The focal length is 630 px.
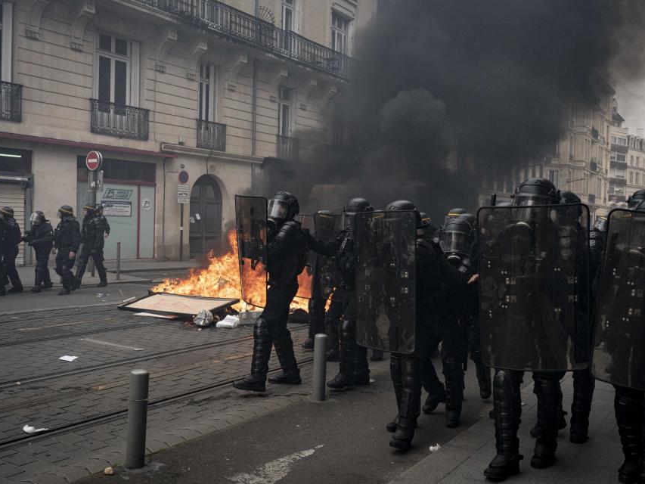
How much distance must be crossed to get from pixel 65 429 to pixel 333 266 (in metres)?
3.23

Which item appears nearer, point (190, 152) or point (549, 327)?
point (549, 327)

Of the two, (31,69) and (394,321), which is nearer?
(394,321)

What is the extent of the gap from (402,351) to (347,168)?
1476 centimetres

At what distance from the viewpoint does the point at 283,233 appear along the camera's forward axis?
557cm

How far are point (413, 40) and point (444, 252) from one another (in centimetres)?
1561

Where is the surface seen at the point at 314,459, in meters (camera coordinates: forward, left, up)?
(4.03, 0.05, -1.38)

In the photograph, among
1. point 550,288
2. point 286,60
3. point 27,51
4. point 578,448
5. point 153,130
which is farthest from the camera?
point 286,60

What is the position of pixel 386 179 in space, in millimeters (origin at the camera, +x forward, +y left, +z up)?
(17141, -1744, 1692)

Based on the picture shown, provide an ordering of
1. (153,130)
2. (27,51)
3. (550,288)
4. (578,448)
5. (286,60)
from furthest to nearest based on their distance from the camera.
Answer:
1. (286,60)
2. (153,130)
3. (27,51)
4. (578,448)
5. (550,288)

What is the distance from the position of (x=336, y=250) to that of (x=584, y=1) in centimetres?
1535

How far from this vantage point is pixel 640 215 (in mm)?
3122

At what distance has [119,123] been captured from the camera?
1824 cm

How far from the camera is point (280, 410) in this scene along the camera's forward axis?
16.5ft

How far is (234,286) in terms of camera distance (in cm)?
1053

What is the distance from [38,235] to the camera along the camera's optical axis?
12558mm

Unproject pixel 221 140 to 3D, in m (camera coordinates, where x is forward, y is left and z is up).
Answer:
(21.31, 3.40, 3.41)

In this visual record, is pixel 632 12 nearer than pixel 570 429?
No

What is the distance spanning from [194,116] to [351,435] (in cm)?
1738

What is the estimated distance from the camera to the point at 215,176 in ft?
69.8

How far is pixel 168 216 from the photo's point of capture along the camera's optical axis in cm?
1977

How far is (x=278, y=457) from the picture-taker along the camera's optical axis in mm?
4049

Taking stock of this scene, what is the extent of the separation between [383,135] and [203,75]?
6.65 metres
